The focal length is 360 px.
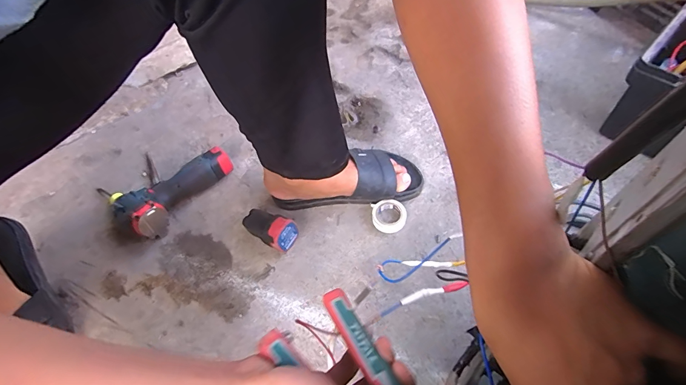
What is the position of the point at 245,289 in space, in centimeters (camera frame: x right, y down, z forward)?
(-15.7, 15.7, 58.0)

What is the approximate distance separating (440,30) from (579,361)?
211 millimetres

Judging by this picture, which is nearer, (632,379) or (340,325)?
(632,379)

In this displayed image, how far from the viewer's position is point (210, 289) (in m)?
0.583

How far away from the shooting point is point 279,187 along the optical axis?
597 millimetres

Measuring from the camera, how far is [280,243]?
1.884ft

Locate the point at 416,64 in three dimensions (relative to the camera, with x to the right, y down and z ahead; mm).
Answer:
(54, -94, 264)

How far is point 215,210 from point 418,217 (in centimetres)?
37.2

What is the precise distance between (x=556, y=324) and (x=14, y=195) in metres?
0.934

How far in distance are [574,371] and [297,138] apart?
34.4 centimetres

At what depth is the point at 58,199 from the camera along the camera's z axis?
704 millimetres

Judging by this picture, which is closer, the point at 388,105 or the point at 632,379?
the point at 632,379

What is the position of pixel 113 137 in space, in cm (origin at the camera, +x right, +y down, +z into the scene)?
(-50.7, -12.1, 79.3)

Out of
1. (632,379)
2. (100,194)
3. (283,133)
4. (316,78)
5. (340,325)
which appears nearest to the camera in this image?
(632,379)

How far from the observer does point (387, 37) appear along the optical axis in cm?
94.0

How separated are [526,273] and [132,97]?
90.2 cm

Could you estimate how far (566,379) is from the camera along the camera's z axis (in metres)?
0.203

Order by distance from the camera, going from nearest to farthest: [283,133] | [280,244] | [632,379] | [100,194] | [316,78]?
[632,379]
[316,78]
[283,133]
[280,244]
[100,194]

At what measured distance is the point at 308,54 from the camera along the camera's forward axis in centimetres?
35.6

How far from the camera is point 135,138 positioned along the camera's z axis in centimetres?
78.9

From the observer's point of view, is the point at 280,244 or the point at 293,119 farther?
the point at 280,244

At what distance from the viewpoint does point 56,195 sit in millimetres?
707

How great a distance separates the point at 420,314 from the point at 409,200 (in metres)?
0.198
